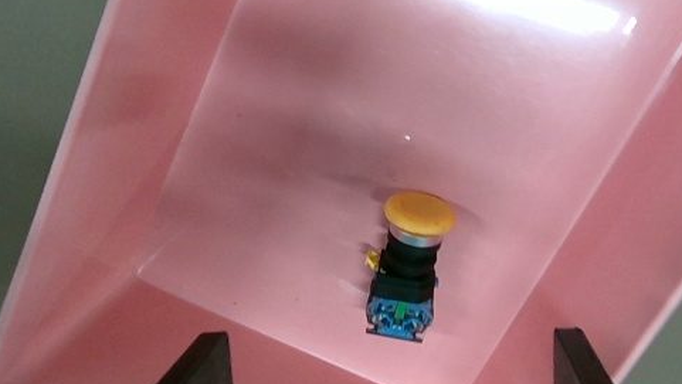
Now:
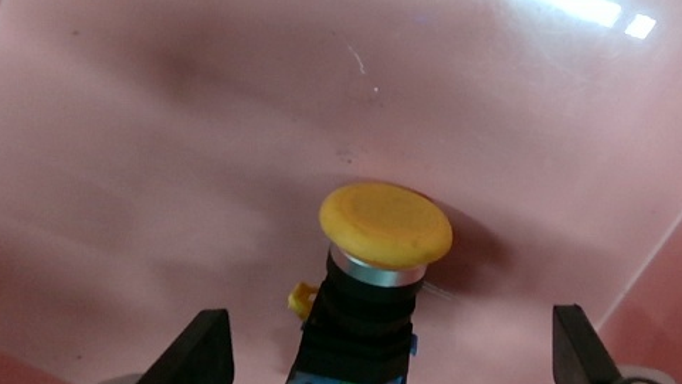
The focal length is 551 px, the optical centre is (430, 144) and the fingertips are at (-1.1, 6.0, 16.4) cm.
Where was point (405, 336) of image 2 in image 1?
[431, 277]
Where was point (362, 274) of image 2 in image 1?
[408, 240]
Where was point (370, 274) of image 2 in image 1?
[413, 240]
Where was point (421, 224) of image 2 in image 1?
[439, 213]
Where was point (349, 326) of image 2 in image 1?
[401, 270]
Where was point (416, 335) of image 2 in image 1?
[437, 276]
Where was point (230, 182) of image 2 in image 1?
[328, 194]
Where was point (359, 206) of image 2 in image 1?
[405, 204]
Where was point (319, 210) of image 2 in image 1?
[383, 207]
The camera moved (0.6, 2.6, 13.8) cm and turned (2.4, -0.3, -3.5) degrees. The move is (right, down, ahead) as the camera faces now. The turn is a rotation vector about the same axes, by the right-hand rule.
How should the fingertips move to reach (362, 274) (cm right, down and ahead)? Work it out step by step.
Match in image 1: (408, 240)
Lens distortion: small
With the camera's turn undone = (408, 240) rotated by (-2.4, 0.3, 3.5) degrees = (404, 262)
Disparity in x = 404 - 362 = 42 px
Pixels from centre = 404 - 430 = -26 px
Depth = (focal length × move right - pixels from centre × move ahead) / disparity = (551 × 0.6 - (-26) × 13.8) / 42 = (330.6 - (-358.8)) / 42 = 689.4 / 42 = 16.4 cm
Right of the camera = (x - centre x) × depth / focal length = (362 - 430) × 16.4 / 551 = -2.0 cm
Down from the camera = (y - centre y) × depth / focal length = (274 - 144) × 16.4 / 551 = 3.9 cm
From the fingertips = (right, down, depth) - fingertips = (-2.0, 3.9, 16.4) - (-1.1, 6.0, 16.4) = (-0.9, -2.1, 0.0) cm
Is that point where the fingertips would close? no
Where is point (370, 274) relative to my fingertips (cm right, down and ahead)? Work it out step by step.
Match in image 1: (413, 240)
Lens distortion: small
With the camera's turn undone = (413, 240) rotated by (-2.4, 0.3, 3.5) degrees = (409, 263)
Disparity in x = 409 - 370 = 39 px
Pixels from centre = 409 - 430 = -21 px
Depth = (focal length × move right - pixels from centre × move ahead) / disparity = (551 × 0.6 - (-21) × 13.8) / 39 = (330.6 - (-289.8)) / 39 = 620.4 / 39 = 15.9 cm
Right of the camera = (x - centre x) × depth / focal length = (370 - 430) × 15.9 / 551 = -1.7 cm
Down from the camera = (y - centre y) × depth / focal length = (274 - 144) × 15.9 / 551 = 3.8 cm
From the fingertips = (right, down, depth) - fingertips = (-1.7, 3.8, 15.9) - (-1.1, 6.0, 16.4) = (-0.6, -2.2, -0.5) cm
Is that point where the fingertips would close? no
